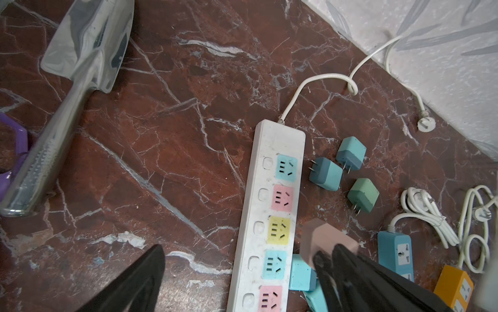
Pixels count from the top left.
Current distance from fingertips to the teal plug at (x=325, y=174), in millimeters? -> 236 mm.
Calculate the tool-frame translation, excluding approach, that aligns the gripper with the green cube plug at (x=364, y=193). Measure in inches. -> Right 8.3 in; down 4.4 in.
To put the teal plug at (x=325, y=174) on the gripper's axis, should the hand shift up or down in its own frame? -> Down.
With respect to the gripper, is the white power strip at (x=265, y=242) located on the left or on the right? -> Right.
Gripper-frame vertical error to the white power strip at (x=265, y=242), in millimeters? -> Down 120 mm.
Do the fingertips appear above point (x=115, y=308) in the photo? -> Yes.
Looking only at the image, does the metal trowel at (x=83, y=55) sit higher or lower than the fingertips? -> Higher.
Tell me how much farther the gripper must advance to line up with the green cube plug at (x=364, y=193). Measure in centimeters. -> 19.1 cm.
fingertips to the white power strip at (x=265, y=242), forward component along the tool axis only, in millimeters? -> 101 mm.
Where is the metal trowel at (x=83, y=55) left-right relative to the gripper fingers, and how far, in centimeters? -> Left 19.4 cm.
